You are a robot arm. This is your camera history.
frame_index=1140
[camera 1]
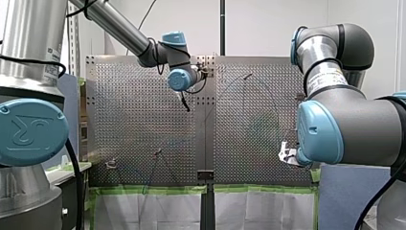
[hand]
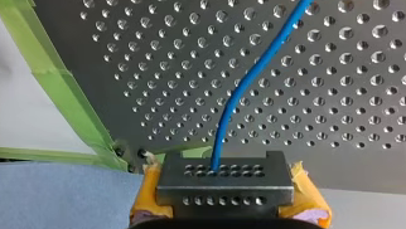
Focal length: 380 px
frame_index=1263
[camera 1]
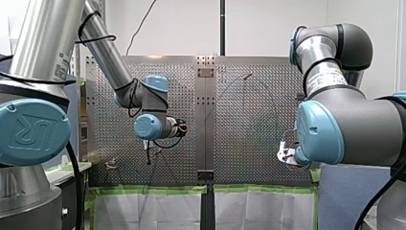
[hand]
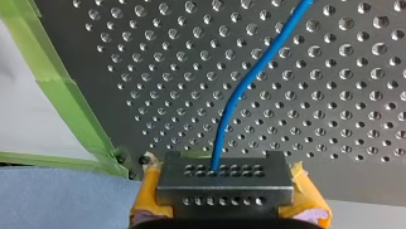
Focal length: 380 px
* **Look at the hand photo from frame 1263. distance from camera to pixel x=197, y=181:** 113 mm.
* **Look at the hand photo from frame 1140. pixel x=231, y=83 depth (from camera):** 308 mm.
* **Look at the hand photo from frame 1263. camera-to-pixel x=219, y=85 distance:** 307 mm.
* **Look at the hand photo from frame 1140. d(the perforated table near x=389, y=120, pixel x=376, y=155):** 45 mm.
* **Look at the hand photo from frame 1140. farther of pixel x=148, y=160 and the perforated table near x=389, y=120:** Pixel x=148, y=160.
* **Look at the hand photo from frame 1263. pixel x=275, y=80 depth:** 288 mm.
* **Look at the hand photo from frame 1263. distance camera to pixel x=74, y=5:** 294 mm.
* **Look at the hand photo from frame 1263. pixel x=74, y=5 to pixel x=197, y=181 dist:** 229 mm.
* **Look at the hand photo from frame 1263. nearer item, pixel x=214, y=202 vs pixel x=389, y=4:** Pixel x=214, y=202.
